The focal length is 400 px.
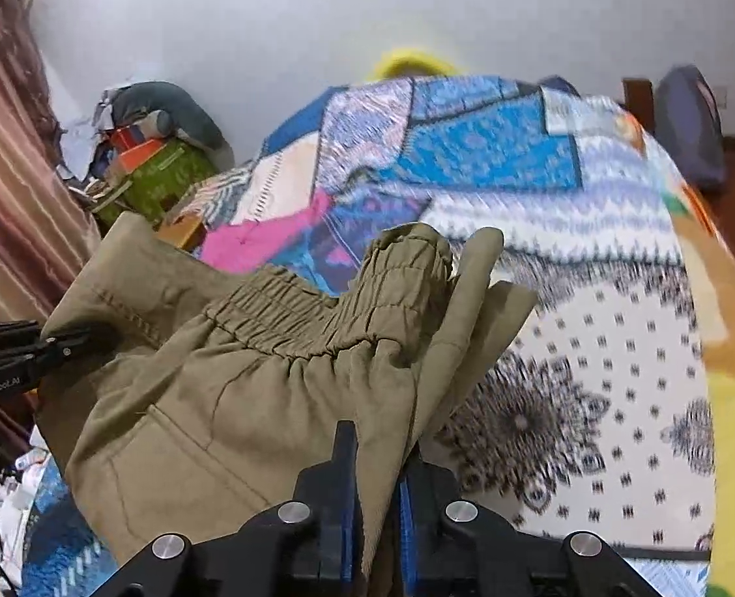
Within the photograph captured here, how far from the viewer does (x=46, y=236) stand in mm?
1316

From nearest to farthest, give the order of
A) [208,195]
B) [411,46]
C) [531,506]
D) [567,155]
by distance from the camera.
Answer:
[531,506] → [567,155] → [208,195] → [411,46]

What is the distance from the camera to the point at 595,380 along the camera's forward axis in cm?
21.1

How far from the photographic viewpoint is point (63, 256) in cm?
137.5

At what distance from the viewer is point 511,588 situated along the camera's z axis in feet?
0.162

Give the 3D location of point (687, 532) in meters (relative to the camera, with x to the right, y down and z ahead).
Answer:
(0.157, 0.108, 0.123)

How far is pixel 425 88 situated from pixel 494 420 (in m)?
0.641

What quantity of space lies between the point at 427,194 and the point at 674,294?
24.2 centimetres

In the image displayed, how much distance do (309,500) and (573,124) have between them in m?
0.511

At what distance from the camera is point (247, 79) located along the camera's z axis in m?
1.432

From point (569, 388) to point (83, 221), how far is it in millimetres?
1922

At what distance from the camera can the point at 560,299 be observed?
26.3 centimetres

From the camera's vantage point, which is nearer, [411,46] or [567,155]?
[567,155]

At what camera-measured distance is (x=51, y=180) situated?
134.4cm

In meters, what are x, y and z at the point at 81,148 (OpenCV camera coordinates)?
(-1.369, -0.766, 1.486)

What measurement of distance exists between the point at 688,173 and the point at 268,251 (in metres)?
1.234

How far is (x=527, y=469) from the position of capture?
0.185 meters

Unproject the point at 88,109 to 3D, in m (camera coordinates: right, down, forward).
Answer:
(-1.479, -1.059, 1.594)

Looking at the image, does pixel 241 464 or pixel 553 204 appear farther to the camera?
pixel 553 204

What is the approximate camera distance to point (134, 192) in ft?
4.529

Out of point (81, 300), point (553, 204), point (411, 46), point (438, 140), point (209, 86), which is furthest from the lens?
point (209, 86)

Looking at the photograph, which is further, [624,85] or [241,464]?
[624,85]

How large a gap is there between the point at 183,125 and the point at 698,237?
5.773ft
